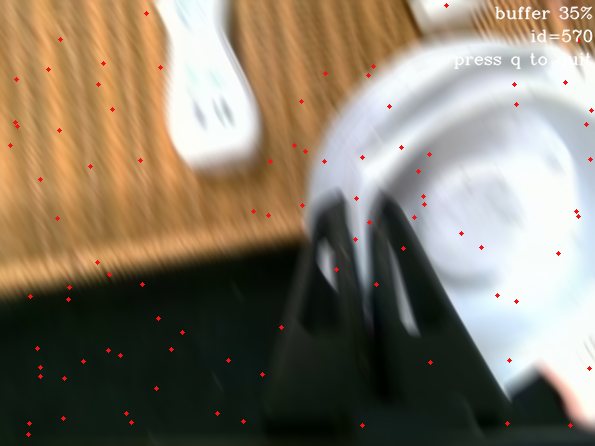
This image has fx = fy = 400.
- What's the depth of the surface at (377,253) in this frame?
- 0.098 m
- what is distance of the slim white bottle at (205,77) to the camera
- 0.210 m
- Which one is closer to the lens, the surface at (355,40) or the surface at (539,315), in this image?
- the surface at (539,315)
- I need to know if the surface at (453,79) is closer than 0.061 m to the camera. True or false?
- false
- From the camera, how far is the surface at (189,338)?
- 0.233 m
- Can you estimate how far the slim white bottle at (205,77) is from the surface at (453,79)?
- 0.142 m
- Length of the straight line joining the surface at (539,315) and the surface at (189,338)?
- 0.180 m
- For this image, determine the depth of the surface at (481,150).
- 0.126 m
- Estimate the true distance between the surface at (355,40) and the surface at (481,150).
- 0.171 m
